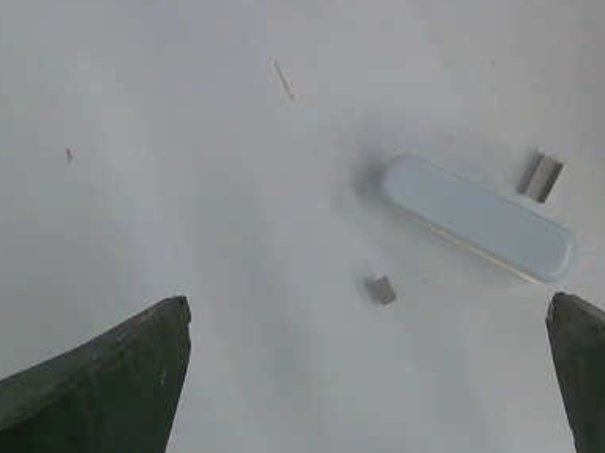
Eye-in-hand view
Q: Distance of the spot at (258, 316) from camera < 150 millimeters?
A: no
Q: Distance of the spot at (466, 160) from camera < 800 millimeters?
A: yes
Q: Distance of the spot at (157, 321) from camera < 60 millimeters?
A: no
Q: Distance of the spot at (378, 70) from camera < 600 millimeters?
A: yes
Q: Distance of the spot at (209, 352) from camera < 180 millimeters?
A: no
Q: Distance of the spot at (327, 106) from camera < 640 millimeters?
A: yes
